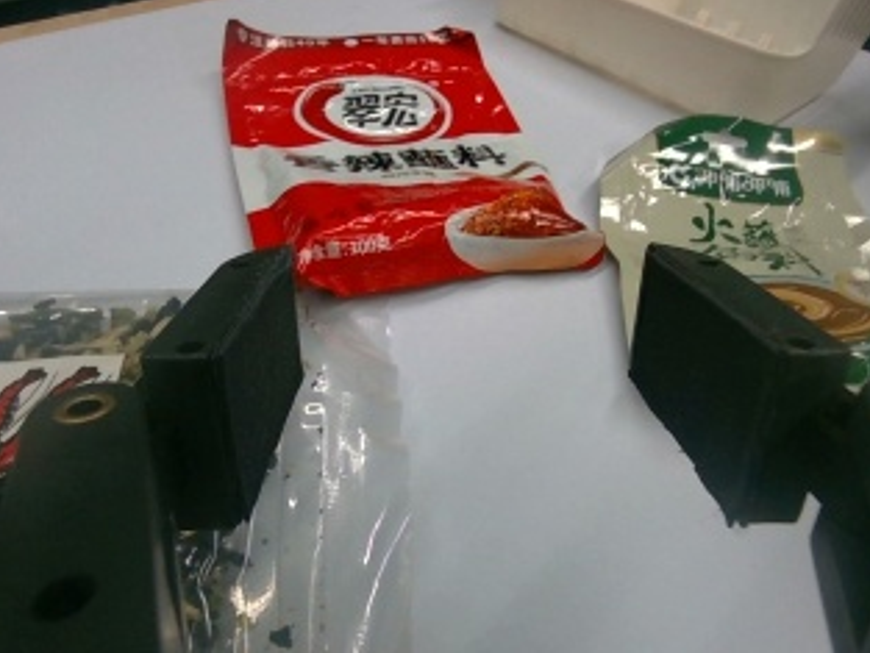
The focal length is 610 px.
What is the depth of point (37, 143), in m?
0.29
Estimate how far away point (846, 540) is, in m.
0.07
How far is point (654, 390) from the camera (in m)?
0.10
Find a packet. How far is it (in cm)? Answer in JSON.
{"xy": [396, 182], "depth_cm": 27.7}
